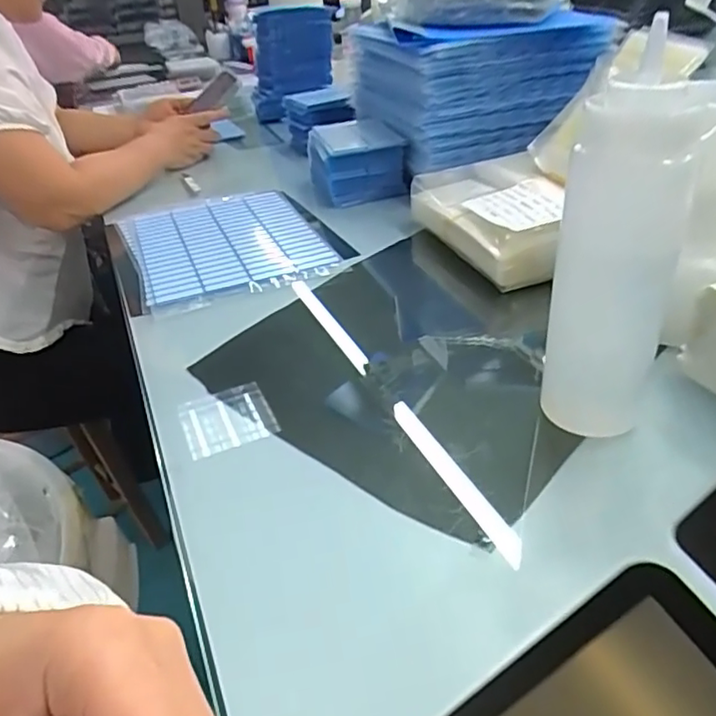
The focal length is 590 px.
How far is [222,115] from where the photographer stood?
3.137 feet

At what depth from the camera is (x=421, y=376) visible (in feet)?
5.83

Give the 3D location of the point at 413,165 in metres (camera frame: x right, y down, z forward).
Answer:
(0.068, -0.235, 0.724)

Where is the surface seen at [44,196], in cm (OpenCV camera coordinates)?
(-38.8, -20.0, 73.5)

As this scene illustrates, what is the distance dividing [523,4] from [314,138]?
0.984 feet

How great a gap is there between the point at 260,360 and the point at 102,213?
3.636 feet

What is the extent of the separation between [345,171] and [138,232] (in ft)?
0.93

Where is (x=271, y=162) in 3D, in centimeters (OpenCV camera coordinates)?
(-14.6, -33.2, 100.6)

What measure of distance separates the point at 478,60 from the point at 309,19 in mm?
537

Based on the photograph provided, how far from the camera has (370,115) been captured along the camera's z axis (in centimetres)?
81.5

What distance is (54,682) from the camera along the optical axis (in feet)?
0.47

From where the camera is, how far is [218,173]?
3.194ft

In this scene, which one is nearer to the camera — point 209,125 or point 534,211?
point 534,211

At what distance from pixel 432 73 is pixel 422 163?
99 millimetres

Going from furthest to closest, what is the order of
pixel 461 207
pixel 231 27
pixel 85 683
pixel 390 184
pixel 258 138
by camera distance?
pixel 231 27 → pixel 258 138 → pixel 390 184 → pixel 461 207 → pixel 85 683

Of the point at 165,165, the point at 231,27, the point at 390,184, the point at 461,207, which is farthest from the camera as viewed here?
the point at 231,27

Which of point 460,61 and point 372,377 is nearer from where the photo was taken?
point 460,61

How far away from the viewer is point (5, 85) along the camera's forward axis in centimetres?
70.4

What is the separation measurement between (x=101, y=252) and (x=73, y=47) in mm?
640

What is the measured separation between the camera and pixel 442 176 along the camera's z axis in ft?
2.24

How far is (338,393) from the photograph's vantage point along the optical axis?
1.90 meters

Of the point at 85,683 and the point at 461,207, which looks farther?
the point at 461,207

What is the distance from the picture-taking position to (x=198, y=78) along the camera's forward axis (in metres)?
1.50
